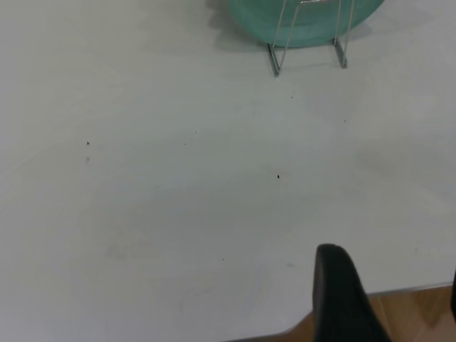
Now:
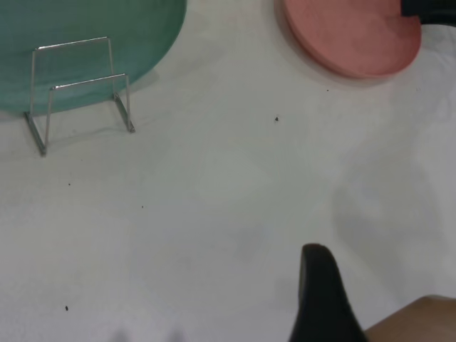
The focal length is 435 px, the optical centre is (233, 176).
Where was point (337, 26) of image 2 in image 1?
out of view
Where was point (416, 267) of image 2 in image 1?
out of view
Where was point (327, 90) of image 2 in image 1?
out of view
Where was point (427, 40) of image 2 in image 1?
out of view
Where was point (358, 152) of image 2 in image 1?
out of view
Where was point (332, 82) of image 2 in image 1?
out of view
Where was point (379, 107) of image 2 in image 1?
out of view
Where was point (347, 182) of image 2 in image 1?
out of view
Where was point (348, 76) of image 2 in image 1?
out of view
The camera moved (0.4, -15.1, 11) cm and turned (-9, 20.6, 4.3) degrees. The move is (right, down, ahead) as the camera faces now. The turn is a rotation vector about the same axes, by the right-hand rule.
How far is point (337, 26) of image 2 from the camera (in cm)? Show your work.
Same point in image 1: out of view, so can't triangulate
Depth by eye ~ 45.3 cm
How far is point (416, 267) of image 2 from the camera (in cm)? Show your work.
Same point in image 1: out of view, so can't triangulate
Depth by eye ~ 36.4 cm
